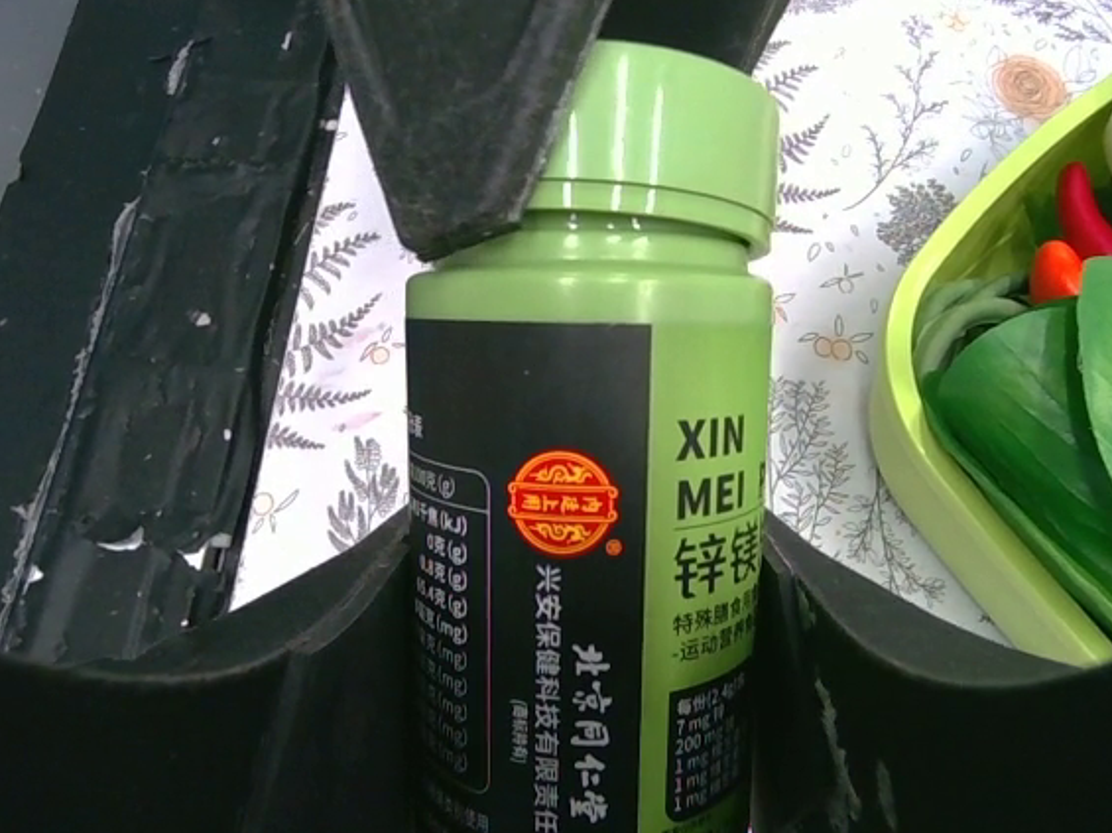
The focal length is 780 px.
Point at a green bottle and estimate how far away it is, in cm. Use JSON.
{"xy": [587, 349], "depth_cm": 8.1}
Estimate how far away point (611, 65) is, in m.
0.079
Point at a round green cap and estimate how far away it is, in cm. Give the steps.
Location: (666, 132)
Edge pixels: (650, 214), (684, 55)
Size in the image = √((684 - 650)² + (214 - 55)²) = 163 px
Actual size ≈ 1.7 cm
Depth = focal length × actual size / size in the image = 780 × 1.7 / 163 = 8.1 cm
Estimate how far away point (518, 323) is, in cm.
8.2
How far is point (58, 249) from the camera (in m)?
0.321
